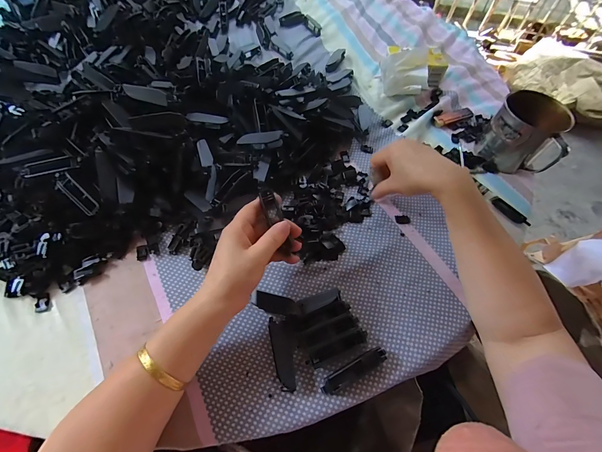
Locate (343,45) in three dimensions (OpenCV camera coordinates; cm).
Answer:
(9.5, -39.7, 64.2)

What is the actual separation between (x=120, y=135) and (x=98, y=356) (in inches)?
10.14

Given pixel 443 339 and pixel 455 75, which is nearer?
pixel 443 339

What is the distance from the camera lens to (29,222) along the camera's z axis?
35.2 centimetres

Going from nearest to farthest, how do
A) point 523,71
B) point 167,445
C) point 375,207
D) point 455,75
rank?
point 167,445 → point 375,207 → point 455,75 → point 523,71

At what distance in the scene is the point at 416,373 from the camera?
1.046 feet

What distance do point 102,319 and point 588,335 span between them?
851 mm

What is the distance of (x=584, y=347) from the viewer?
0.591m

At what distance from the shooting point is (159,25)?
0.545 metres

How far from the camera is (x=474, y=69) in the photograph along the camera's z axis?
611mm

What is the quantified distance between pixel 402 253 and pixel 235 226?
0.225 meters

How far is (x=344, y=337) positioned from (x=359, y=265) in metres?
0.090

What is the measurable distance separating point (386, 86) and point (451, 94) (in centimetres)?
13.2

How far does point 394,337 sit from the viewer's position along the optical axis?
1.094 feet

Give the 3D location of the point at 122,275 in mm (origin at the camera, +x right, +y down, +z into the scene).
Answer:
(-216, 59, 352)

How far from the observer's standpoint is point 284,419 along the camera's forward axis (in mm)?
290

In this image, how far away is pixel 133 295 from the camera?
0.338 metres

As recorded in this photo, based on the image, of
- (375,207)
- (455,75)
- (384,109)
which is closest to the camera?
(375,207)

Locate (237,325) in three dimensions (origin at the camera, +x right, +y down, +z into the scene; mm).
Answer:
(-72, 113, 329)

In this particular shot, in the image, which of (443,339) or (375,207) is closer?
(443,339)

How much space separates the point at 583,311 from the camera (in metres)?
0.598

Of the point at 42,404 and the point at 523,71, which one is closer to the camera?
the point at 42,404

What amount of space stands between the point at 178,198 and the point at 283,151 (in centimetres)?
15.9
